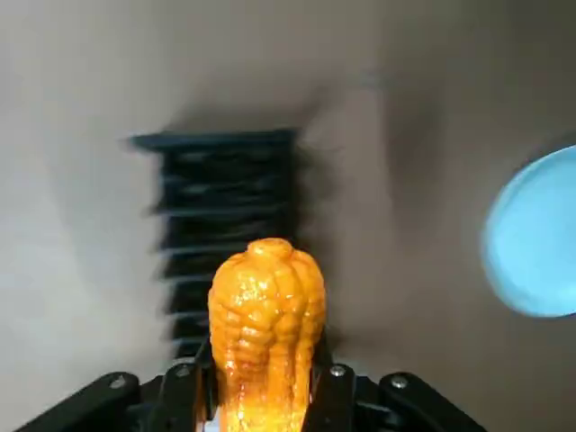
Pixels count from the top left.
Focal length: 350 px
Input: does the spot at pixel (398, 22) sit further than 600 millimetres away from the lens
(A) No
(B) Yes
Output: A
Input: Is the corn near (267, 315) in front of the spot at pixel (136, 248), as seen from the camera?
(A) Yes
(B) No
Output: A
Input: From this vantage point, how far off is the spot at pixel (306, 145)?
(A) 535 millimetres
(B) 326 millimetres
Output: B
